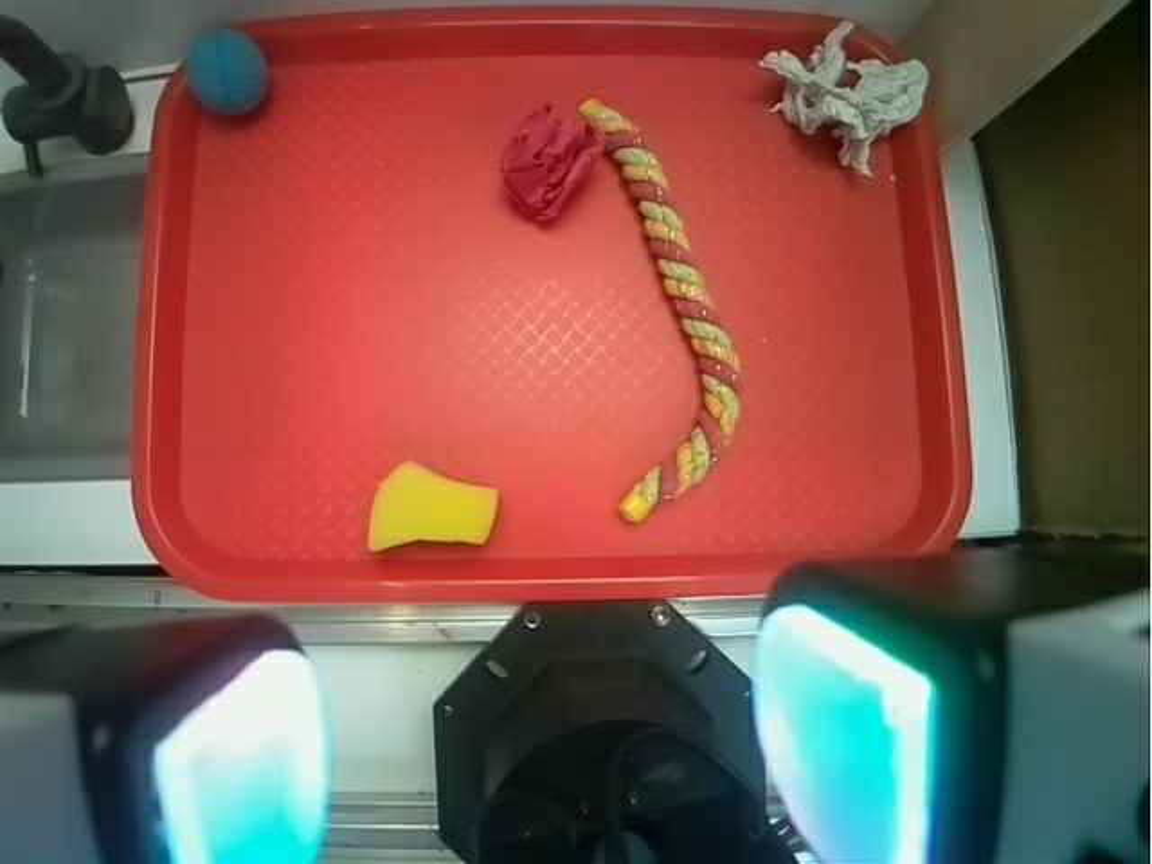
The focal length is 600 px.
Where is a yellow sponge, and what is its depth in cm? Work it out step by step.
Position in the image: (432, 508)
Endpoints: (371, 506), (497, 506)
Size in pixels = 497 − 371 = 126 px
True size ≈ 6.0 cm
Distance = focal length × true size / size in pixels = 600 × 6.0 / 126 = 28.6 cm
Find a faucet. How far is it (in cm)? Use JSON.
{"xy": [63, 101], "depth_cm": 27.8}
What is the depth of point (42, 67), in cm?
26.3
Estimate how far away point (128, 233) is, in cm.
31.6
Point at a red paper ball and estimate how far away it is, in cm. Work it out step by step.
Position in the image: (544, 159)
Endpoints: (515, 206), (577, 115)
Size in pixels = √((577 − 515)² + (206 − 115)²) = 110 px
True size ≈ 5.2 cm
Distance = focal length × true size / size in pixels = 600 × 5.2 / 110 = 28.4 cm
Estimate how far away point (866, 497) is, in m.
0.299
